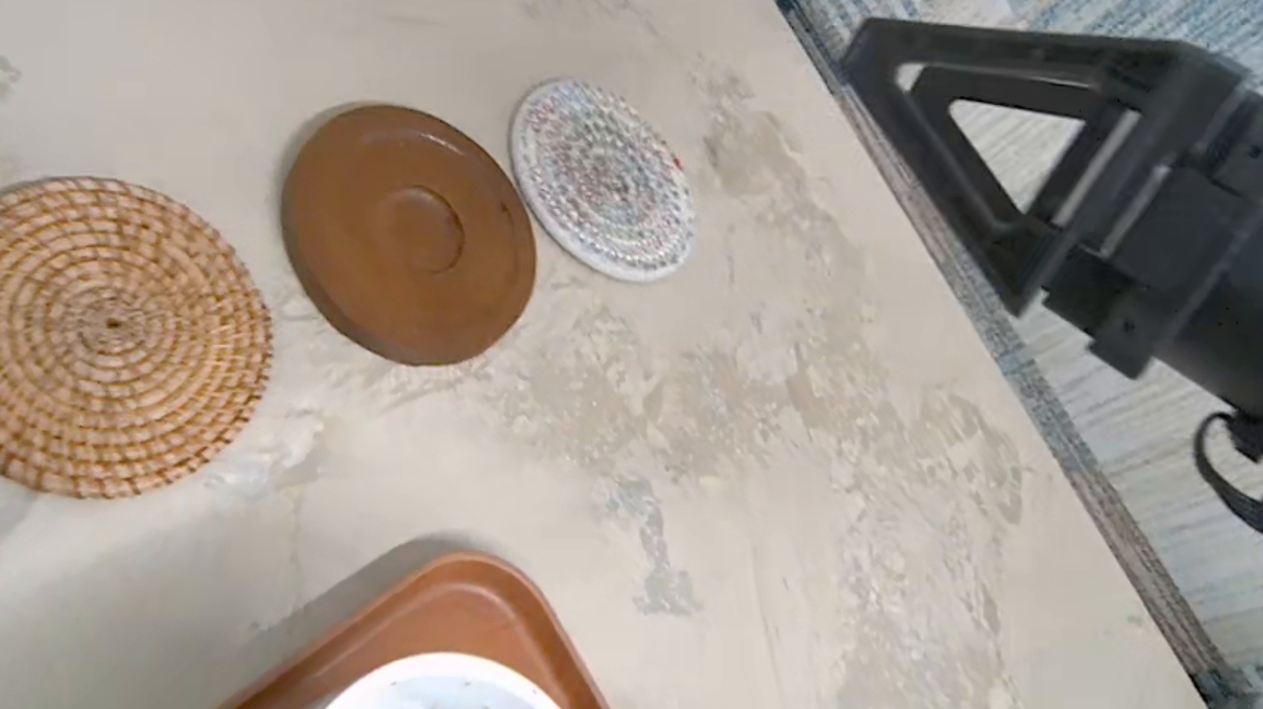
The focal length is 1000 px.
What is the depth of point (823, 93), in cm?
64.5
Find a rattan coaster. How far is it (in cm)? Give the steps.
Pixel: (91, 330)
Endpoints: (19, 480), (161, 195)
Size in the image = sqrt((161 - 19)^2 + (480 - 195)^2) = 318 px
Actual size: about 10.4 cm
Distance = focal length * actual size / size in the image = 1000 * 10.4 / 318 = 32.7 cm
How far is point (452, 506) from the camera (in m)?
0.374
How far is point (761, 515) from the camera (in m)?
0.455
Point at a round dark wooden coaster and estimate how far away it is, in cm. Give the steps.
Pixel: (406, 225)
Endpoints: (309, 137), (504, 332)
Size in the image = sqrt((504 - 309)^2 + (332 - 137)^2) = 276 px
Actual size: about 10.7 cm
Distance = focal length * actual size / size in the image = 1000 * 10.7 / 276 = 38.8 cm
